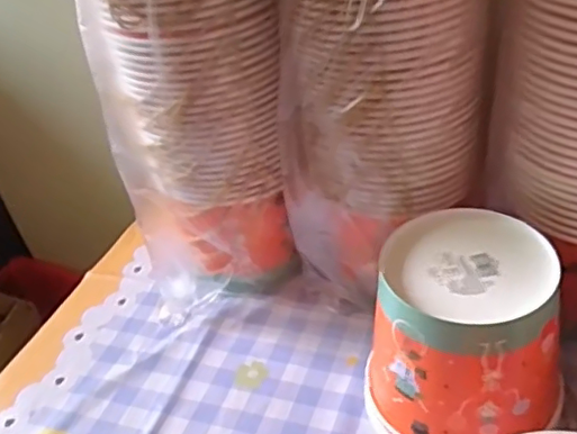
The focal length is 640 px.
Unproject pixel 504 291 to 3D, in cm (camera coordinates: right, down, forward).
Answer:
(15.6, 5.4, 45.7)

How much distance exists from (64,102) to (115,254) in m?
0.419

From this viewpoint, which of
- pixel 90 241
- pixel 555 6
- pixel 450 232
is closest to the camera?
pixel 555 6

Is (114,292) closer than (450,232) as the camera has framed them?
No

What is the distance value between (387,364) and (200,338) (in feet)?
0.791

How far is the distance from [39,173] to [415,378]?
0.882 m

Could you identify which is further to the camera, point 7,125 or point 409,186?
point 7,125

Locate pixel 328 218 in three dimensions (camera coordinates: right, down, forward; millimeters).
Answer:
(37, 2, 589)

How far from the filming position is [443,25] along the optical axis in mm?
466

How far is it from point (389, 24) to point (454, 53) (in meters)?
0.064

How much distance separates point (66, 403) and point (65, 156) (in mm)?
624

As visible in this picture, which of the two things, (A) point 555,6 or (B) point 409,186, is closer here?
(A) point 555,6

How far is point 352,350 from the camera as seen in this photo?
0.631 meters

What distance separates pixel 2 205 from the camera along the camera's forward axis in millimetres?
1154

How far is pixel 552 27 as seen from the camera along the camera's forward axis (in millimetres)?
437

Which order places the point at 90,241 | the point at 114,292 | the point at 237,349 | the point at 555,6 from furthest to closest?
the point at 90,241 > the point at 114,292 > the point at 237,349 > the point at 555,6

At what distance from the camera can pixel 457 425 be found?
47.7cm

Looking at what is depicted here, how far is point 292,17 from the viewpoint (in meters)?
0.510

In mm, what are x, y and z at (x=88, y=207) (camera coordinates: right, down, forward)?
(-365, -18, 1196)

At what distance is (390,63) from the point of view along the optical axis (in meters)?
0.481

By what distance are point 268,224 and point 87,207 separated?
63.7 centimetres

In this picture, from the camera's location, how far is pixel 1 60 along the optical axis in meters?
1.017

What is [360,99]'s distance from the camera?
0.501m
